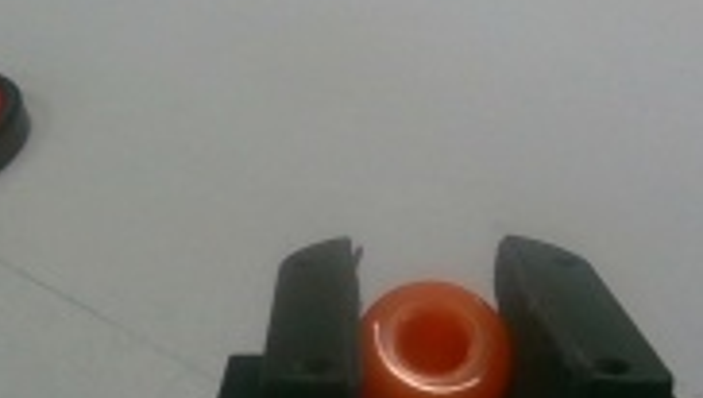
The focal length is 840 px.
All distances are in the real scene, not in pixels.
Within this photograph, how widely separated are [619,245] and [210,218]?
4.82 inches

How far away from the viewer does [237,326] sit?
227mm

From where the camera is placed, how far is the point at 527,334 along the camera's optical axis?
3.42 inches

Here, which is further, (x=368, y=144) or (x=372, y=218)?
(x=368, y=144)

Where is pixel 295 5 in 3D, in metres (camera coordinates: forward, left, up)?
(0.360, 0.024, 0.080)

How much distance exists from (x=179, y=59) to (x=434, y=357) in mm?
265

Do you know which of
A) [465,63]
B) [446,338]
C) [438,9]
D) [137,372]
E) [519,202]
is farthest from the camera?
[438,9]

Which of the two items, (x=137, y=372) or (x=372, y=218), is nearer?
(x=137, y=372)

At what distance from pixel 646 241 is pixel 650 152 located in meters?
0.041

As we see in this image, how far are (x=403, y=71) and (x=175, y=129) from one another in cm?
8.5

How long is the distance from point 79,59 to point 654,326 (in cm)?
24.5

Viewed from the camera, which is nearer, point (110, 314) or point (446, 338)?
point (446, 338)

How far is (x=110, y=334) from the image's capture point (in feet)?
0.754

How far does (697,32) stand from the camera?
314mm

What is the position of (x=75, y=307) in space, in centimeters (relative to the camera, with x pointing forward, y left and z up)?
(23.9, 7.9, -3.1)

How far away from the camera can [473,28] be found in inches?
13.04

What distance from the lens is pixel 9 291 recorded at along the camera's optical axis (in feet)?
0.808

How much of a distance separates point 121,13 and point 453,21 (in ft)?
0.473

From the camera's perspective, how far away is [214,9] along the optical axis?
0.364 meters

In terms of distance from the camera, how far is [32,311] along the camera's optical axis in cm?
24.0

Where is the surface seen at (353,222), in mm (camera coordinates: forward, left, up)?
(254, -1, -7)

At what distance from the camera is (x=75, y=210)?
0.272 metres

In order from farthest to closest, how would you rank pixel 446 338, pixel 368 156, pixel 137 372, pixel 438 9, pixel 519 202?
pixel 438 9 > pixel 368 156 > pixel 519 202 > pixel 137 372 > pixel 446 338
